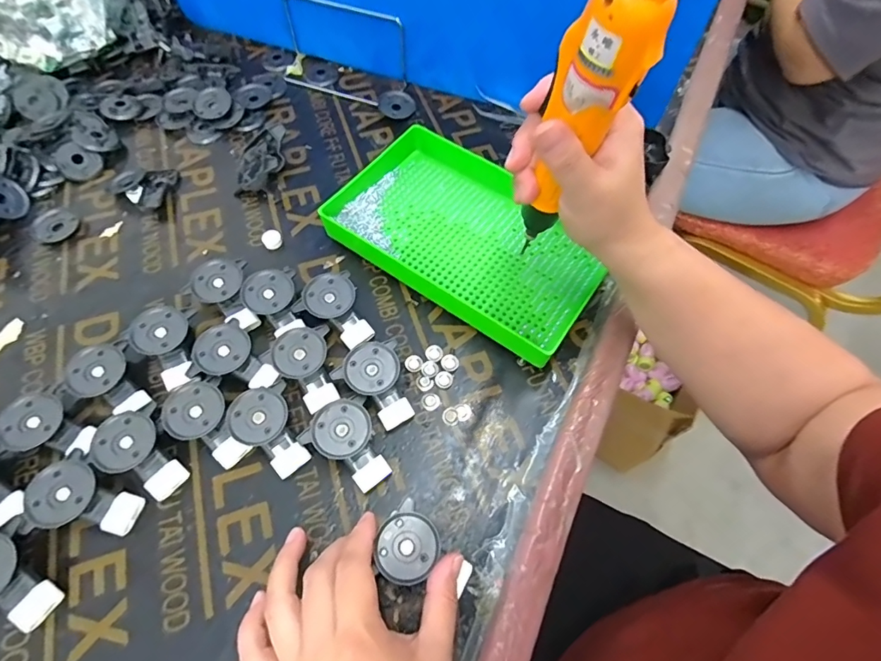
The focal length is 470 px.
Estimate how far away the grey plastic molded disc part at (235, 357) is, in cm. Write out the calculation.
Edges: (218, 324), (266, 388)
Real span ~ 6.4 cm
Span in the image = sqrt((266 - 218)**2 + (388 - 324)**2) = 80 px
Distance from the camera = focal length * real span / span in the image = 470 * 6.4 / 80 = 37.6 cm
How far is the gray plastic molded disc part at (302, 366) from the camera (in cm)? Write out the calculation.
Edges: (287, 330), (331, 402)
Real span ~ 6.7 cm
Span in the image = sqrt((331 - 287)**2 + (402 - 330)**2) = 84 px
Distance from the camera = focal length * real span / span in the image = 470 * 6.7 / 84 = 37.5 cm
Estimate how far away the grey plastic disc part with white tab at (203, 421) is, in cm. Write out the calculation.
Edges: (172, 390), (238, 462)
Real span ~ 7.4 cm
Span in the image = sqrt((238 - 172)**2 + (462 - 390)**2) = 98 px
Distance from the camera = focal length * real span / span in the image = 470 * 7.4 / 98 = 35.5 cm
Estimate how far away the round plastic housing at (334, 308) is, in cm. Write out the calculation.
Edges: (317, 275), (354, 348)
Real span ~ 7.0 cm
Span in the image = sqrt((354 - 317)**2 + (348 - 275)**2) = 82 px
Distance from the camera = focal length * real span / span in the image = 470 * 7.0 / 82 = 40.1 cm
